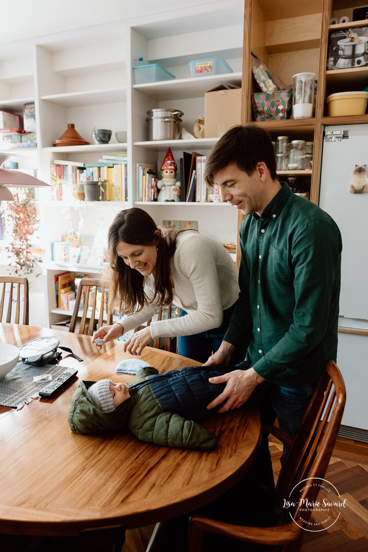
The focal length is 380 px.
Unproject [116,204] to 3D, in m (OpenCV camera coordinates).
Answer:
(-0.53, -0.56, 2.96)

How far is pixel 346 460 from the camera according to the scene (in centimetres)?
220

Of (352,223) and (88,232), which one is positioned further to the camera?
(88,232)

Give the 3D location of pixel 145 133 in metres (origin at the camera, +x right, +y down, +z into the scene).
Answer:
(-0.31, -1.12, 2.99)

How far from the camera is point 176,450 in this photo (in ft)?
3.38

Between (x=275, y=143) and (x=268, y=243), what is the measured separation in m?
1.37

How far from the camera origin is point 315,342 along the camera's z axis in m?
1.13

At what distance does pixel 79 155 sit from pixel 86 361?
2.36 meters

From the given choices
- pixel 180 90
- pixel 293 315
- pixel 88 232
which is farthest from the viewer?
pixel 88 232

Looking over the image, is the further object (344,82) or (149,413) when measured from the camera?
(344,82)

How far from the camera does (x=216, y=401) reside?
3.83 feet

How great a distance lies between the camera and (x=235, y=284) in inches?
68.4

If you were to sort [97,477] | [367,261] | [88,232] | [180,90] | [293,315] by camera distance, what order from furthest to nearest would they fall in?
[88,232]
[180,90]
[367,261]
[293,315]
[97,477]

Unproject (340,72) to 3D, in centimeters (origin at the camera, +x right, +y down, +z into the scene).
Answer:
(87, -113, 211)

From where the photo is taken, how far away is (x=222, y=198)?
1287mm

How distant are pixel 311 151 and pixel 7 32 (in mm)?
2507

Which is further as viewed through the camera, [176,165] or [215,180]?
[176,165]

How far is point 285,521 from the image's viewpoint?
1077 millimetres

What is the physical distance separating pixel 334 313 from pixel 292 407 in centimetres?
35

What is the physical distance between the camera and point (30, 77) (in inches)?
133

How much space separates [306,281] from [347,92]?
5.11 feet

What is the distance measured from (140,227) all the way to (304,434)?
36.3 inches

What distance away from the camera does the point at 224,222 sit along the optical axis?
2.96 m
